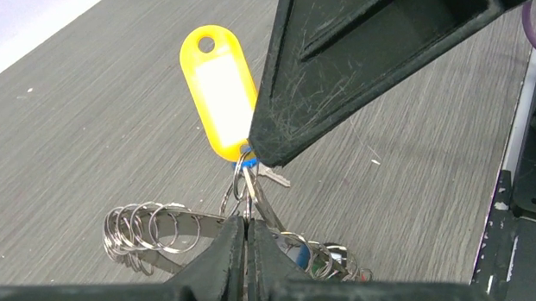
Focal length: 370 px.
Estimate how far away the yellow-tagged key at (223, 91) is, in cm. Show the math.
Physical size: about 2.1 cm
Endpoints: (195, 102), (252, 81)
Size in the image = sqrt((252 - 195)^2 + (102 - 81)^2) = 61 px
Depth = focal length * physical size / size in the image = 370 * 2.1 / 61 = 12.7 cm
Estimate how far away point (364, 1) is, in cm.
11.1
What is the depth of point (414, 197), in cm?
30.8
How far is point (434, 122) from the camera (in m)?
0.356
